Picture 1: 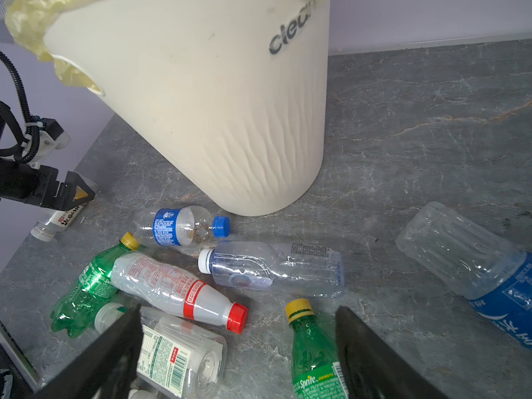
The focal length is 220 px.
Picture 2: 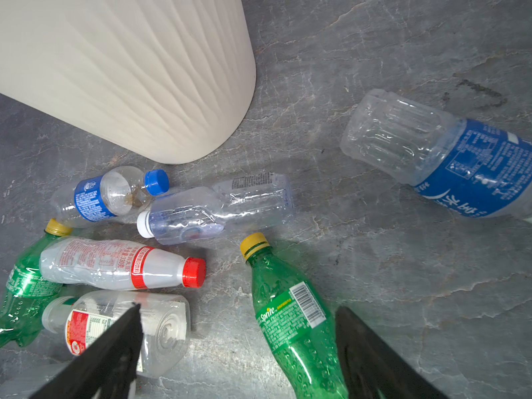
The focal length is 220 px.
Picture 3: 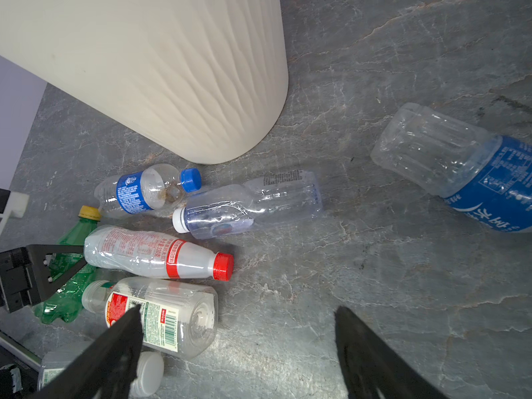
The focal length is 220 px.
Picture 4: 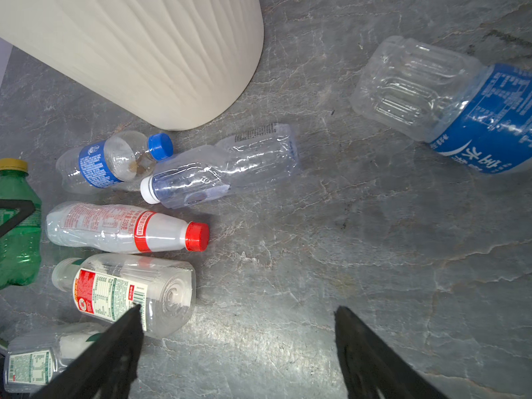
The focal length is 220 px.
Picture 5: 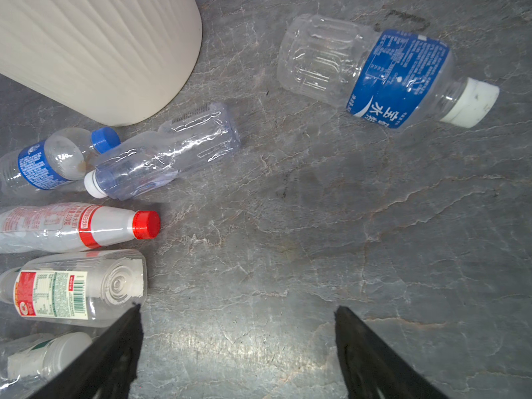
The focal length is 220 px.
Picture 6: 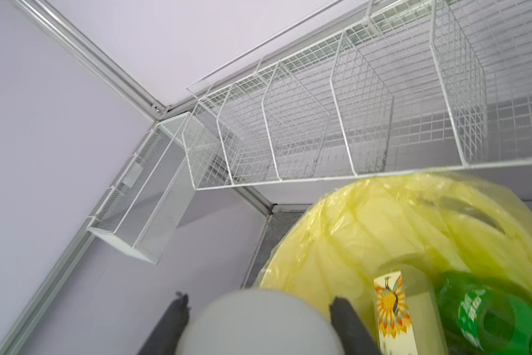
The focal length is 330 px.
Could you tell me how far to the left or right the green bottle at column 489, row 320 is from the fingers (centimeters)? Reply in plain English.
The left/right displacement of the green bottle at column 489, row 320 relative to the tool tip is 22.5cm right.
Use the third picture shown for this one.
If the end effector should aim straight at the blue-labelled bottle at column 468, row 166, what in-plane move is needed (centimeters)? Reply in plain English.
Lining up the fingers on the blue-labelled bottle at column 468, row 166 means moving them 18.7cm right and 2.4cm up.
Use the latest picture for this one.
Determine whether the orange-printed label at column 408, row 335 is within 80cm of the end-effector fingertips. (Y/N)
Y
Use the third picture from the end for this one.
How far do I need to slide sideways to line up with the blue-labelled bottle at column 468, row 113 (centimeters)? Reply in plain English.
The arm's lateral step to align the jaws with the blue-labelled bottle at column 468, row 113 is 16.2cm right.
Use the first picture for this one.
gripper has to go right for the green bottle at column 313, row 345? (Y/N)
Y
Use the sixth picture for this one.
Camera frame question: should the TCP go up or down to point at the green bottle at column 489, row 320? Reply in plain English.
In my own camera frame, to point at the green bottle at column 489, row 320 I have to go down.
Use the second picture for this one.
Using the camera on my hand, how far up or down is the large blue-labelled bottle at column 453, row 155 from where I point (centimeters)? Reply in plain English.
For the arm to point straight at the large blue-labelled bottle at column 453, row 155, its up/down shift in the gripper's own frame is 3.5cm up.
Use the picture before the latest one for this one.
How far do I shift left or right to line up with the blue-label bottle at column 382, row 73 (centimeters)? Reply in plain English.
The TCP must translate sideways to align with the blue-label bottle at column 382, row 73, by 11.1cm right.
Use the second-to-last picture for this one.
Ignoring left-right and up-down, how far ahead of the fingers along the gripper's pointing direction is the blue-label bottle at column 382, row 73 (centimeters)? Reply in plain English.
Along where the gripper points, the separation between its tips and the blue-label bottle at column 382, row 73 is 12.7cm.
